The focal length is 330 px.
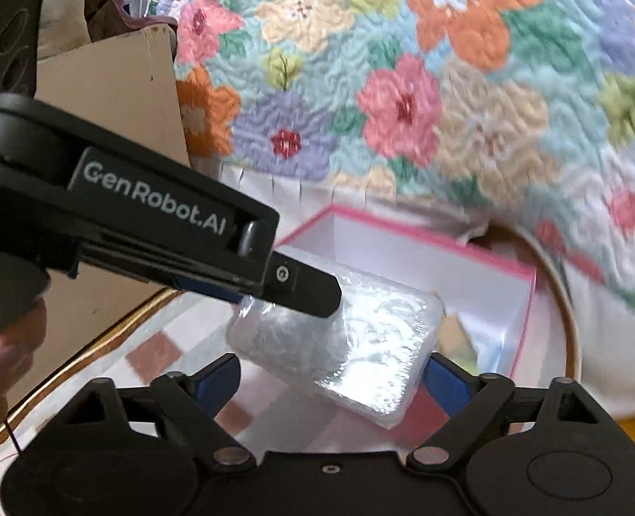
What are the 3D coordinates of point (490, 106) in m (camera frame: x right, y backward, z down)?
(0.165, -0.273, -0.150)

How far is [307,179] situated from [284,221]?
79 mm

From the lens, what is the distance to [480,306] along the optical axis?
15.44 inches

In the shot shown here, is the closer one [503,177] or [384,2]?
[503,177]

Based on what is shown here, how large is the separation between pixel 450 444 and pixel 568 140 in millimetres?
298

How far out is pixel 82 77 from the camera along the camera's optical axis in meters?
0.284

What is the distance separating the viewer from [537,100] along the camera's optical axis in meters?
0.231

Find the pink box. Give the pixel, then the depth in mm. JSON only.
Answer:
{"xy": [449, 276], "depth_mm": 399}

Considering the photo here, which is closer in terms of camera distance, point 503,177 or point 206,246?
point 206,246

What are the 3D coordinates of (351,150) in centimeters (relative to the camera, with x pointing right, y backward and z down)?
(4.8, -47.0, -15.6)

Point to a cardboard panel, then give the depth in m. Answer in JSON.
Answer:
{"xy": [122, 99], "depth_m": 0.340}

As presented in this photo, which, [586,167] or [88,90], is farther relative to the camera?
[88,90]

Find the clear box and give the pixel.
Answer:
(349,349)

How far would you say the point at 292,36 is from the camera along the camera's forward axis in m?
0.410

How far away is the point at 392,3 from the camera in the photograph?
35.0cm

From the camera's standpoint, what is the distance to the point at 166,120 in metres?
0.405

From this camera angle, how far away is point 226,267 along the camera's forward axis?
87mm

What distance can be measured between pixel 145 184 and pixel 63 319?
17.15 inches

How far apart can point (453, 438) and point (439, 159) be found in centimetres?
37.0

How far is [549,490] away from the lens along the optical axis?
0.119 ft
